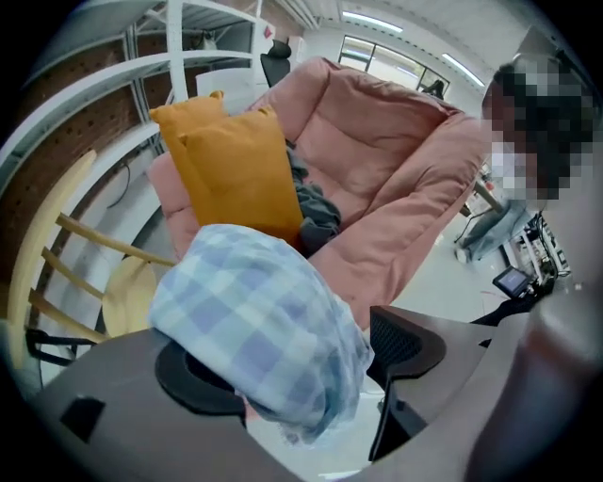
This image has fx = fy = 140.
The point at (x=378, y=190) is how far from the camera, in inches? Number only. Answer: 14
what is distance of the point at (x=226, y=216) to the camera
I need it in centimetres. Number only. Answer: 24
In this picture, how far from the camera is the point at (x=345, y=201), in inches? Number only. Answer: 15
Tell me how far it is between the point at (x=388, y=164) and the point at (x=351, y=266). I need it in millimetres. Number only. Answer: 316
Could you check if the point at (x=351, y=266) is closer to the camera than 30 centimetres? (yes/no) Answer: yes
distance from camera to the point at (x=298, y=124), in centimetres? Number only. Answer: 40
